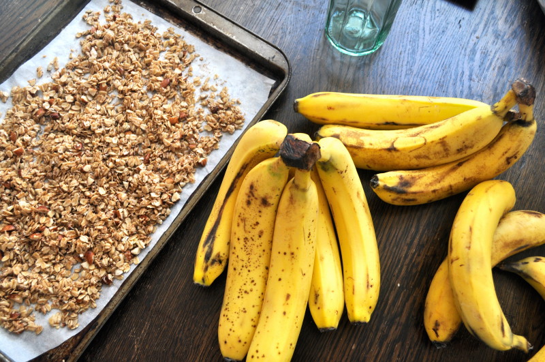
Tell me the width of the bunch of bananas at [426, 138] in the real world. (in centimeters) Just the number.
9.8
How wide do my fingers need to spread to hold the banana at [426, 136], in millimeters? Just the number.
36
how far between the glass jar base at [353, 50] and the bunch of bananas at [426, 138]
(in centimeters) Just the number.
16.0
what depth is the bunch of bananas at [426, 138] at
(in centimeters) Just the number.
53.7
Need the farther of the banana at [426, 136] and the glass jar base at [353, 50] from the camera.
glass jar base
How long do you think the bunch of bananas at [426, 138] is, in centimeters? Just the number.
21.8
